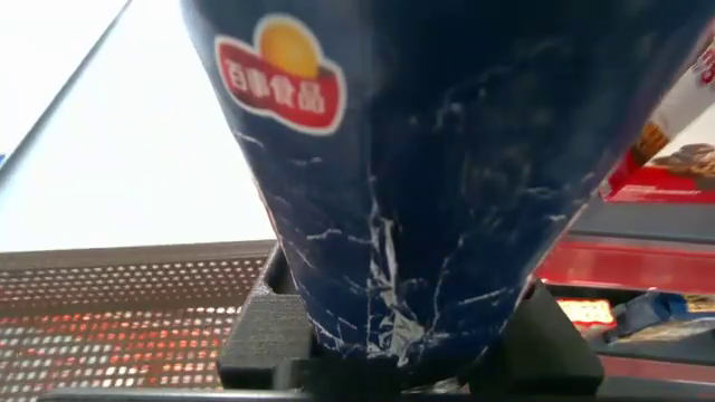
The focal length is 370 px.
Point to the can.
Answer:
(413,168)

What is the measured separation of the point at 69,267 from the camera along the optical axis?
330 millimetres

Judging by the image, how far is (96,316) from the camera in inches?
14.90
